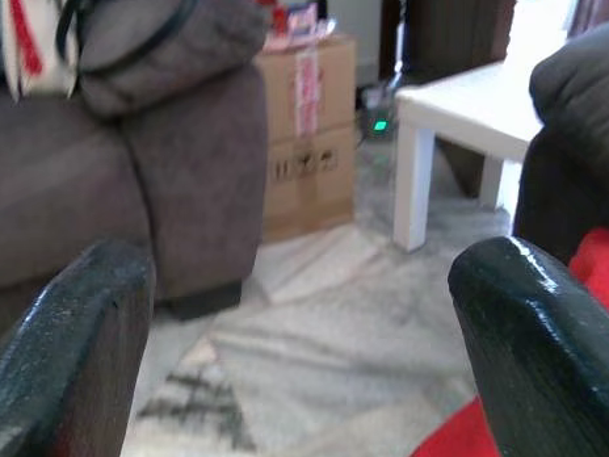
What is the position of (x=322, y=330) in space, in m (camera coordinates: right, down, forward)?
(0.029, 0.183, 0.954)

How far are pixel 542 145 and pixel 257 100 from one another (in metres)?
0.438

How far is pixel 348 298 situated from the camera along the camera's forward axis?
1.021m

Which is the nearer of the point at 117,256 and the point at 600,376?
the point at 600,376

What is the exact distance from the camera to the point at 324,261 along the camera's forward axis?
1118 millimetres

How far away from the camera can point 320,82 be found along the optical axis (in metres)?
1.047

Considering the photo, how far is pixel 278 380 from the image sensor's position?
2.840 feet

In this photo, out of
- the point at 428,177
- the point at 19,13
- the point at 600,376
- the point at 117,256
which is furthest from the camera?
the point at 428,177

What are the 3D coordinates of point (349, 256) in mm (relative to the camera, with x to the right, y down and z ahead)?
(93, 60, 1129)

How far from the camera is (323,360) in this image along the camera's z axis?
2.943ft

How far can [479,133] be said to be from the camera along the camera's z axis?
2.840 ft

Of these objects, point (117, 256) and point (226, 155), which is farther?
point (226, 155)

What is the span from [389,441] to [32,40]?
73.9 centimetres

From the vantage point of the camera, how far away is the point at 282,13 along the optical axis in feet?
3.306

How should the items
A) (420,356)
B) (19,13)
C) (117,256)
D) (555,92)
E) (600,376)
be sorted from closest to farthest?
(600,376) → (117,256) → (555,92) → (19,13) → (420,356)

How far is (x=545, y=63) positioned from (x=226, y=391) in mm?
646

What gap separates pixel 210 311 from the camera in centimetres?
98.3

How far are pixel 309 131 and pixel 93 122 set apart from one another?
463 millimetres

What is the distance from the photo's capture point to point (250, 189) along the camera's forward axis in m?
0.869

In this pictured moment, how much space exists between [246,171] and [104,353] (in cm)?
79.4

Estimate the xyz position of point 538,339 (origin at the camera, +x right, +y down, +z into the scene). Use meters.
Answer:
(0.031, 0.015, 0.072)

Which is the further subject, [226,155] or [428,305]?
[428,305]

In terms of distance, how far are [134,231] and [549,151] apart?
58.3 centimetres
